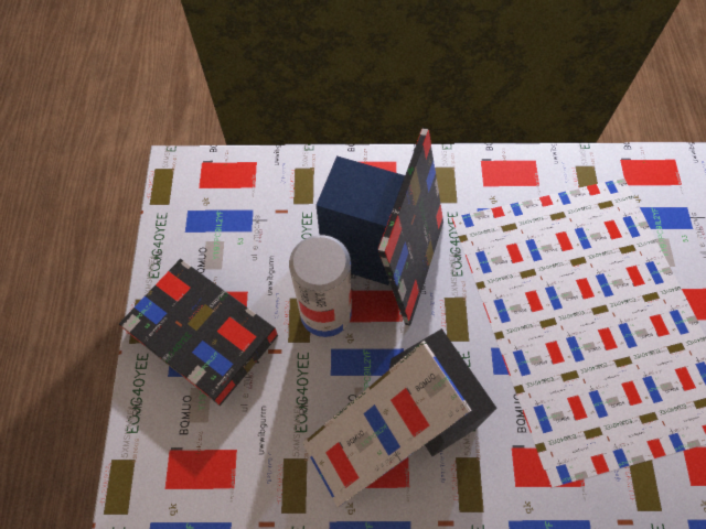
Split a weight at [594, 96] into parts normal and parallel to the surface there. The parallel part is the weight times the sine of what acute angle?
90°
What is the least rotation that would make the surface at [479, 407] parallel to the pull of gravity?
90°
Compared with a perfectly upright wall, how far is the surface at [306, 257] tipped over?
90°
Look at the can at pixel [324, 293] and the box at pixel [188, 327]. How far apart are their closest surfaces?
3 cm
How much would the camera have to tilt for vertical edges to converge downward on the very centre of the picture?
25°
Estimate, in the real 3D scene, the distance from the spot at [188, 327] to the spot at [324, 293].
17 cm
